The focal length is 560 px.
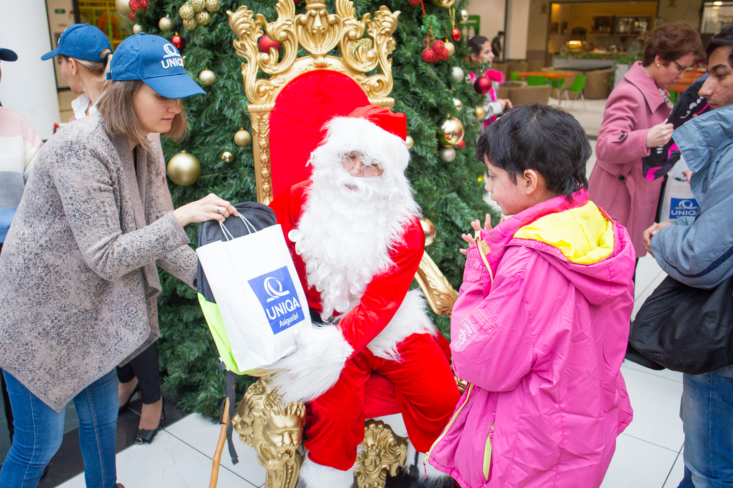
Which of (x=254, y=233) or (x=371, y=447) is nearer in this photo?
(x=254, y=233)

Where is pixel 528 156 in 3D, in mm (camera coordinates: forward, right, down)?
(1369, 386, -210)

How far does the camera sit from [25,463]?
1.71 meters

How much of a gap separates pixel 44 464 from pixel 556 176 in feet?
5.75

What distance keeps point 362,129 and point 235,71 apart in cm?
98

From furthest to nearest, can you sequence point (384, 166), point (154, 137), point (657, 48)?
point (657, 48)
point (154, 137)
point (384, 166)

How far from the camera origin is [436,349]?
85.2 inches

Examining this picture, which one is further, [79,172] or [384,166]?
[384,166]

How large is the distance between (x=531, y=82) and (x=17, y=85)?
12.8 metres

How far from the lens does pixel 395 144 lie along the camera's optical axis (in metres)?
2.06

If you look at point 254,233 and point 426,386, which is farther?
point 426,386

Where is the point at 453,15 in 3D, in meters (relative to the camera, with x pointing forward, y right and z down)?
(3.05, 0.46, -1.22)

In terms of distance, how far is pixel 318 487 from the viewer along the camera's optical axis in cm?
199

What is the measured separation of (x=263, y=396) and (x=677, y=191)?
245 centimetres

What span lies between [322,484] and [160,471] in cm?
96

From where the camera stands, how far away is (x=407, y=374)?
2069 mm

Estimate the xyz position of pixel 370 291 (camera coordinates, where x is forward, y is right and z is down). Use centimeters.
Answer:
(202, 1, 17)

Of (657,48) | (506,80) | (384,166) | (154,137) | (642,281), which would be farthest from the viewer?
(506,80)

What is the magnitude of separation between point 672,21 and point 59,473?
3.59 meters

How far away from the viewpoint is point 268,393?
202cm

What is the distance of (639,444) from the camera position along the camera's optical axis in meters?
2.81

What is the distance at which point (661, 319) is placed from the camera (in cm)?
180

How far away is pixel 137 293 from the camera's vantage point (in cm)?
179
